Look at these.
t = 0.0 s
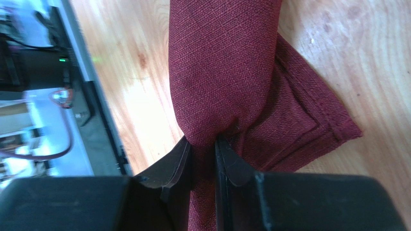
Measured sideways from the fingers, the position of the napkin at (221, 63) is 1.1 centimeters right.
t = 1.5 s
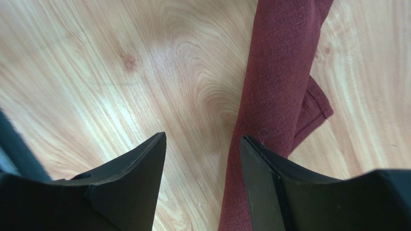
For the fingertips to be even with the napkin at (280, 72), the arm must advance 4.7 centimeters.
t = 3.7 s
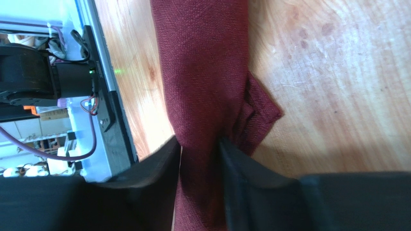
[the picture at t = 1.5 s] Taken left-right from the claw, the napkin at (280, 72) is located 6.1 centimeters right.
